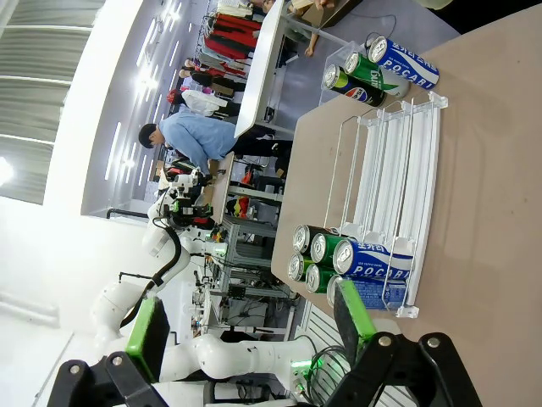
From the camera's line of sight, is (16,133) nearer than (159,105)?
Yes

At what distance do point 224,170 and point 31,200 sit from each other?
270.2 cm

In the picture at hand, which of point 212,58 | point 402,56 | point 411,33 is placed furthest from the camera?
point 212,58

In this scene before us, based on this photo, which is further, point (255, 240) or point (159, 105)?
point (159, 105)

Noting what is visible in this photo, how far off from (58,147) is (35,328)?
236.4cm

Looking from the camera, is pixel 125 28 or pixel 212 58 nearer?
pixel 125 28

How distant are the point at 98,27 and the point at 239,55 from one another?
1.954 meters

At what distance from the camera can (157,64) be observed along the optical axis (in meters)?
4.515

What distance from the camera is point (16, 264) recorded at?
2959 mm

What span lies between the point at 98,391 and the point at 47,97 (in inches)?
167.41

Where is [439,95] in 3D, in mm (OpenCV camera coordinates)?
(291, -198, 458)

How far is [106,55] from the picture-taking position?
125.74 inches

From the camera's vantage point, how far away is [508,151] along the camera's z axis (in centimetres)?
33.9

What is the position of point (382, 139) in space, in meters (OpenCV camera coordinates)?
(0.235, -0.149, 0.620)

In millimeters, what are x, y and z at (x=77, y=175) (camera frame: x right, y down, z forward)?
(-2368, -420, 3236)

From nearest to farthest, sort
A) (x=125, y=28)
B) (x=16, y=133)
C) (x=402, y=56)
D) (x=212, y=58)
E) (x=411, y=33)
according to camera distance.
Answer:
(x=402, y=56), (x=411, y=33), (x=16, y=133), (x=125, y=28), (x=212, y=58)

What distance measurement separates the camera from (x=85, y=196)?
337.1 cm

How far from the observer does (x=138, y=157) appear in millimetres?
4876

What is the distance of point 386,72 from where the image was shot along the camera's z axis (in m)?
0.531

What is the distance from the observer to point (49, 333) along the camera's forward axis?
3009 mm

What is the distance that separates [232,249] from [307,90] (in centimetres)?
199.1

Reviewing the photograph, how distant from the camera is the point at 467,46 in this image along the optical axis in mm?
414

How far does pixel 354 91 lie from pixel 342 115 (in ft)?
0.686
